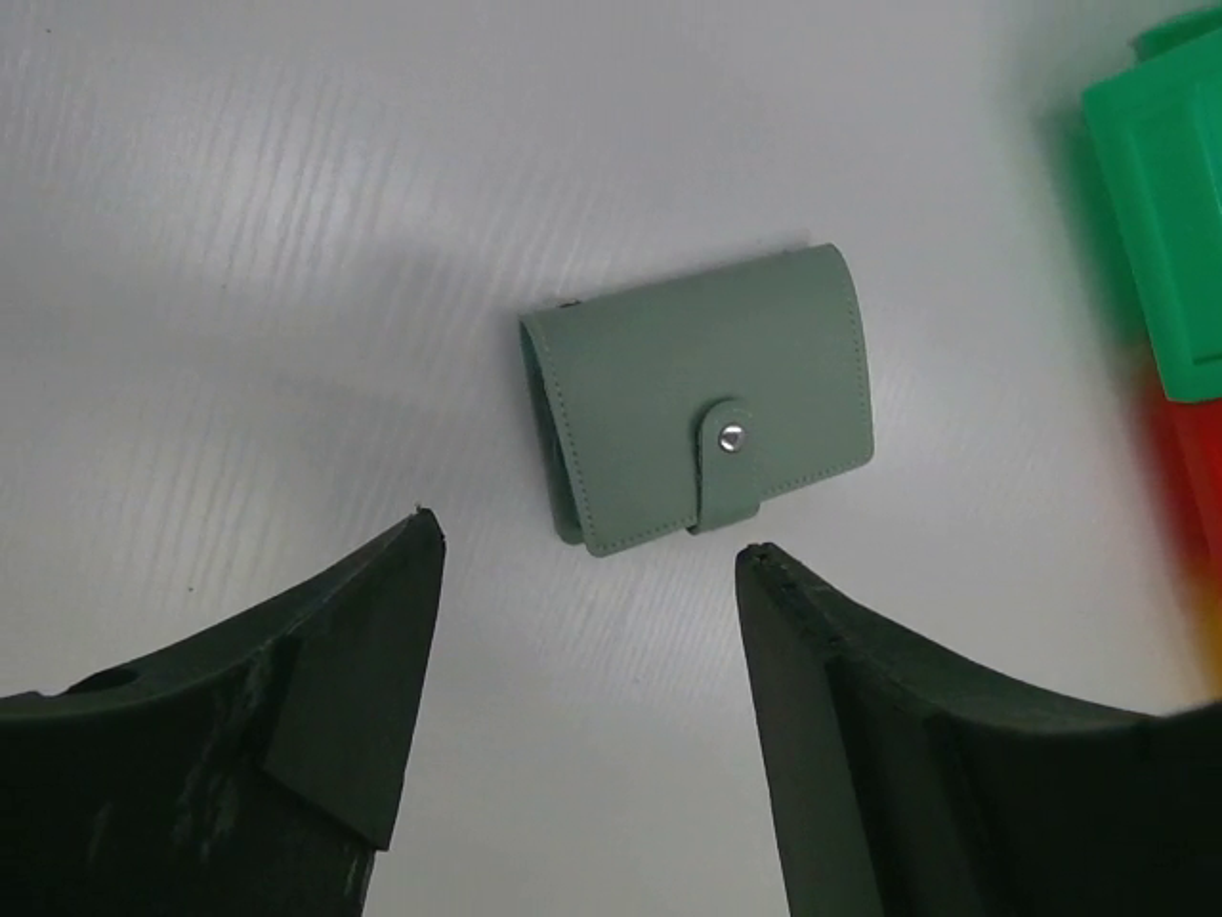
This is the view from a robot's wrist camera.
Operator: To grasp the card holder, what opening width is needed, in cm?
Robot: Approx. 10.9cm
Operator: How far into the scene is the small metal snap, counting from the camera, in cm?
Robot: Approx. 23.4cm
Operator: Give an estimate of the distance between the card holder at [701, 396] and the small metal snap at [732, 438]. (in cm)
Robot: Approx. 1.7cm
